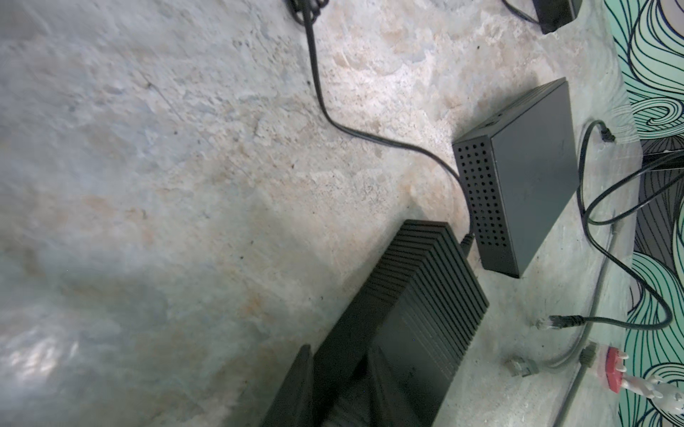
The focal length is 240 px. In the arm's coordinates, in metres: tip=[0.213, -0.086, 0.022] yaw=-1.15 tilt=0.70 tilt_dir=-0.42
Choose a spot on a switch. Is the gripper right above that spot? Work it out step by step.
Switch: pixel (426, 296)
Where the gripper would land: (311, 335)
Error right in the picture ≈ 0.048 m
Error up in the picture ≈ 0.016 m
Picture right, in the arm's axes = (cos(yaw), sin(yaw)) = (cos(-1.15), sin(-1.15)) = (0.408, -0.913)
Picture up, in the arm's axes = (-sin(yaw), cos(yaw)) = (0.913, 0.408)
Move = error right × picture right + error up × picture up = 0.048 × (0.408, -0.913) + 0.016 × (0.913, 0.408) = (0.034, -0.037) m
Goal = tip + move = (0.213, -0.086) + (0.034, -0.037) = (0.247, -0.123) m
Distance to move = √(0.034² + (-0.037)²) = 0.050 m
Lined up (within 0.02 m)? 0.050 ≥ 0.02, so no
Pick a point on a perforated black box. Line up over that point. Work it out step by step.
Perforated black box: pixel (519, 185)
Where the gripper would land: (311, 335)
Error right in the picture ≈ 0.152 m
Error up in the picture ≈ 0.071 m
Picture right, in the arm's axes = (cos(yaw), sin(yaw)) = (cos(-1.15), sin(-1.15)) = (0.408, -0.913)
Picture up, in the arm's axes = (-sin(yaw), cos(yaw)) = (0.913, 0.408)
Move = error right × picture right + error up × picture up = 0.152 × (0.408, -0.913) + 0.071 × (0.913, 0.408) = (0.127, -0.110) m
Goal = tip + move = (0.213, -0.086) + (0.127, -0.110) = (0.340, -0.196) m
Distance to move = √(0.127² + (-0.110)²) = 0.168 m
Lined up to begin with (within 0.02 m)? 0.168 ≥ 0.02, so no
